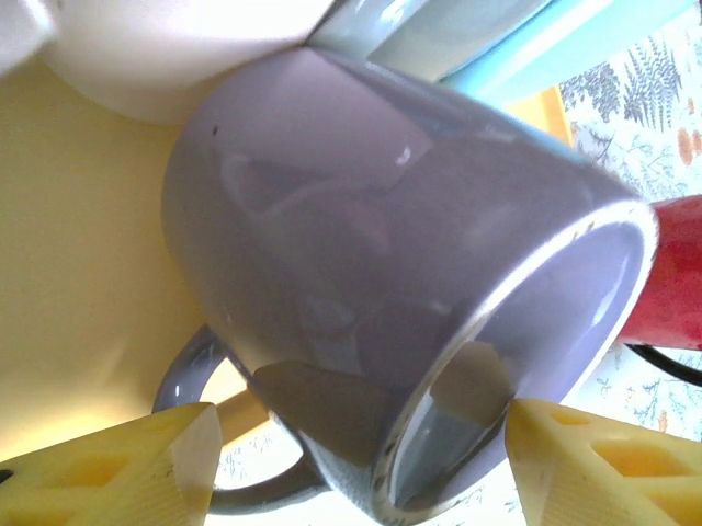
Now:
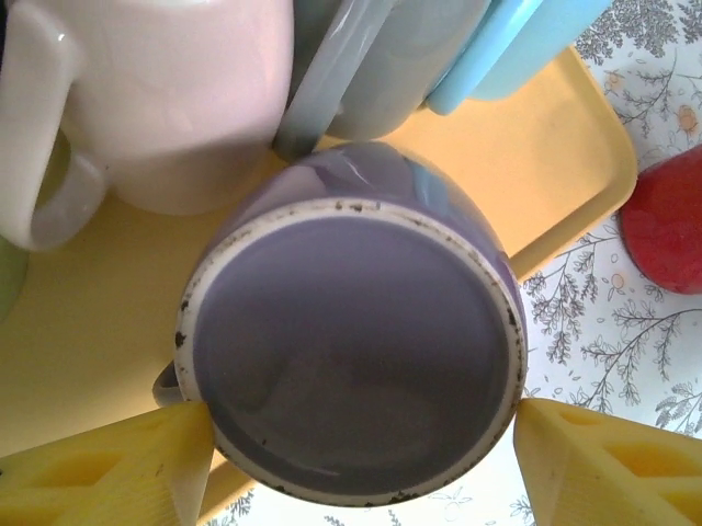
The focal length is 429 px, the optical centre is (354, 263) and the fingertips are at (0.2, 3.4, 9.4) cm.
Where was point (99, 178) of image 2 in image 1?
[43, 19]
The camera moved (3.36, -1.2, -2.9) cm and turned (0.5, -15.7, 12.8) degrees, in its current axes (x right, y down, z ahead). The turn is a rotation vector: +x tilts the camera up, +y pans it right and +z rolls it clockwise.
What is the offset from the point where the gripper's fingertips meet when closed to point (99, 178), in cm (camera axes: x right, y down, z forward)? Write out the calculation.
In image 1: (43, 19)
Lens distortion: small
With the camera's turn undone = (43, 19) rotated by (-0.5, 15.7, -12.8) degrees = (159, 111)
Shift in y = 111 - 178 = -67 px
Pixels from centre = 111 - 263 = -152 px
Depth = (focal length * move down - pixels from centre * move ahead) / shift = (429 * (-1.2) - (-152) * (-2.9)) / (-67) = (-514.8 - 440.8) / (-67) = -955.6 / (-67) = 14.3 cm
Right of the camera = (x - centre x) * depth / focal length = (99 - 354) * 14.3 / 429 = -8.5 cm
Down from the camera = (y - centre y) * depth / focal length = (178 - 263) * 14.3 / 429 = -2.8 cm
From the fingertips = (right, down, depth) - fingertips = (-8.5, -2.8, 14.3) - (0.2, 3.4, 9.4) = (-8.7, -6.2, 4.9) cm
Would closing now pinch that exact spot? no
